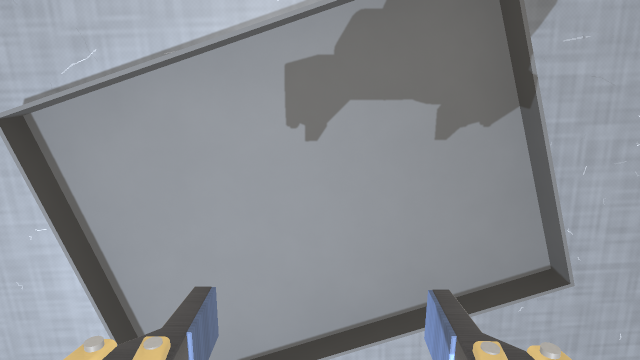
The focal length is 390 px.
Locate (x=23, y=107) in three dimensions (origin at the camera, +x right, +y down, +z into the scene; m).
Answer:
(-0.175, -0.043, 0.230)

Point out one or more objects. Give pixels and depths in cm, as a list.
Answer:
- tray (307, 176): 26.8 cm

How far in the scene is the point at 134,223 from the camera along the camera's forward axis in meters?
0.273

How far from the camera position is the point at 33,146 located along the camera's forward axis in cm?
25.3

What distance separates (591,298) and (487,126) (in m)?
0.165

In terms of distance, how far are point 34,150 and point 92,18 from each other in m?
0.093

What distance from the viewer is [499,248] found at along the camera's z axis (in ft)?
0.937

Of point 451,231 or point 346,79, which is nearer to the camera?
point 346,79

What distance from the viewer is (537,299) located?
0.301 metres

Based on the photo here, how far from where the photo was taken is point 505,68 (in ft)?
0.832

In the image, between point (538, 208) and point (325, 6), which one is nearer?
point (325, 6)

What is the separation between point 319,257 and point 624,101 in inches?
9.24

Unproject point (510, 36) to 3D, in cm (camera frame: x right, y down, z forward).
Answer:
(11.9, -9.0, 24.4)

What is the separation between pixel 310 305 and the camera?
293mm

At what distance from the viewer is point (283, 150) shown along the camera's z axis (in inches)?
10.35

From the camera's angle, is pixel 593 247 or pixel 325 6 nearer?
pixel 325 6

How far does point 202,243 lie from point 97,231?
0.073 meters

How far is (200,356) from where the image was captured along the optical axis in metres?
0.116
